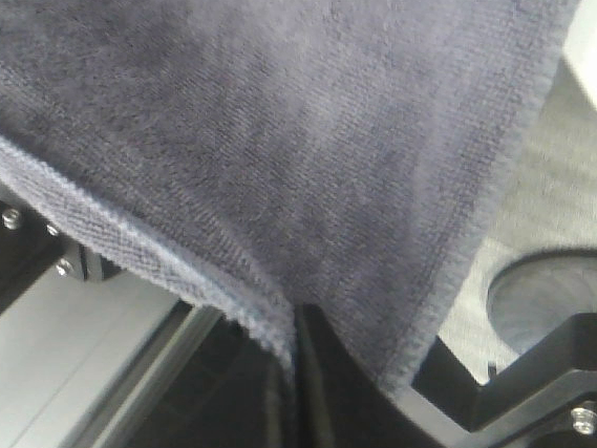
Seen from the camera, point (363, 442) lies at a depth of 2.7 in.
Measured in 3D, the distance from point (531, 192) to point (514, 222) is 3.7 in.
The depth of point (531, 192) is 47.7 in.
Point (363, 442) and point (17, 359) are 12.5 in apart.
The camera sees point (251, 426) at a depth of 2.9 in.
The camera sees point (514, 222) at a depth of 50.2 in.
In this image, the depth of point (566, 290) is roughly 48.6 in.
